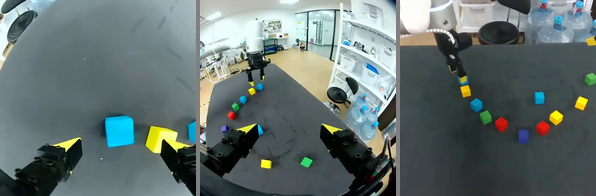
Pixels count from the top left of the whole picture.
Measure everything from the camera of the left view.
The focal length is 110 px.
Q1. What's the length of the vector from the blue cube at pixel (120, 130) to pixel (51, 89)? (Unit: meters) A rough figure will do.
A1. about 0.11 m

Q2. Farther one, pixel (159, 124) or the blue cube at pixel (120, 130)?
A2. pixel (159, 124)

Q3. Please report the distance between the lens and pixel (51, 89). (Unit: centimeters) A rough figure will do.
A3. about 15 cm

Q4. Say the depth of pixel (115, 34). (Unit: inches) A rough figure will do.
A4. about 6 in

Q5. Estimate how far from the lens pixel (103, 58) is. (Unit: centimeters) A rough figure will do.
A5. about 15 cm

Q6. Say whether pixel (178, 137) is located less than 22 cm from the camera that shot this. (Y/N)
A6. Y

